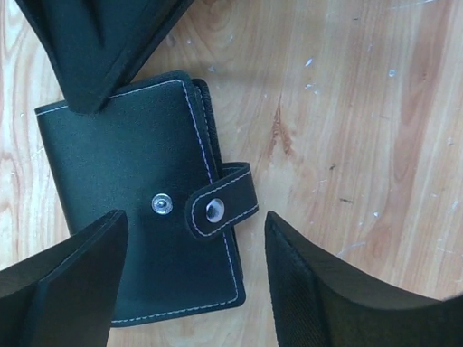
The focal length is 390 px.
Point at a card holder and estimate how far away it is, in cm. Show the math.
Position in the image: (135, 154)
Endpoints: (128, 85), (188, 315)
Span in pixels = √((188 - 128)² + (315 - 85)²) = 238 px
Real span ≈ 10.7 cm
Depth = focal length × real span / span in pixels = 390 × 10.7 / 238 = 17.5 cm
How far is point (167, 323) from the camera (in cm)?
20.2
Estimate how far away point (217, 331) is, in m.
0.203
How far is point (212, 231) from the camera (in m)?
0.158
